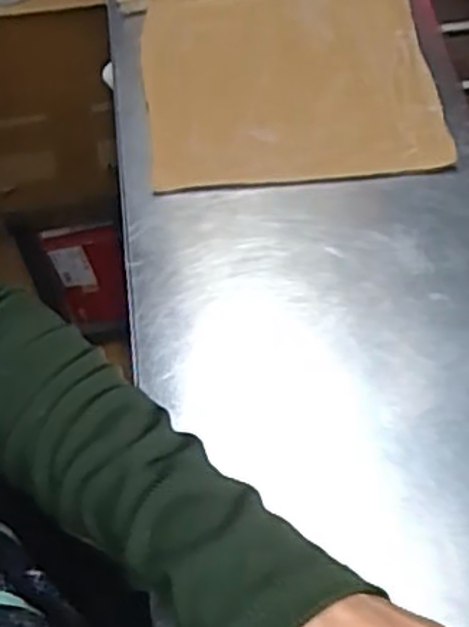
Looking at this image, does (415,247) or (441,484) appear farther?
(415,247)

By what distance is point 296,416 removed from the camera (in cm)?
45.3

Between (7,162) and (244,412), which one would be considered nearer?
(244,412)

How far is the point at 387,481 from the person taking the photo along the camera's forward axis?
433 mm

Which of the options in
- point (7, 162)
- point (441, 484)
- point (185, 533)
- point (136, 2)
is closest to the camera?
point (185, 533)

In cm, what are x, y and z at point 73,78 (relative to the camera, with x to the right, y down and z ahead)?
(-16.3, -23.9, 81.4)

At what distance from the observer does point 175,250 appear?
510mm

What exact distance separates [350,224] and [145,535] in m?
0.292

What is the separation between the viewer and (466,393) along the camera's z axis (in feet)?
1.490

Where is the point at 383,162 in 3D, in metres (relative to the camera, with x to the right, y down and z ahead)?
(0.095, -0.097, 0.529)

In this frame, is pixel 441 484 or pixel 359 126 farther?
pixel 359 126

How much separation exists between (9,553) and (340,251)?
0.849ft

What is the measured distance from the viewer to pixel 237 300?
48.9 centimetres

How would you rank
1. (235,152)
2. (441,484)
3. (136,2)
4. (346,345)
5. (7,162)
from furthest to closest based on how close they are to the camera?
(7,162) > (136,2) > (235,152) > (346,345) > (441,484)

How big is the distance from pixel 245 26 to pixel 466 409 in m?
0.318

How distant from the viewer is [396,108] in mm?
549

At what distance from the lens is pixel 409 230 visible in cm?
51.2

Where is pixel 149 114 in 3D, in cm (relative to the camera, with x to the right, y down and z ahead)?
(-5.9, -14.0, 56.6)

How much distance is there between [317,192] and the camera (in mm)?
528

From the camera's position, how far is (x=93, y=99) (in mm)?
849

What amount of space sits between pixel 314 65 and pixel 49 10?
297 millimetres

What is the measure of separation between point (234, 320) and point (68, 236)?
68.7 cm

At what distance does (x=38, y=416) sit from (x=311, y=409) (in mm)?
175
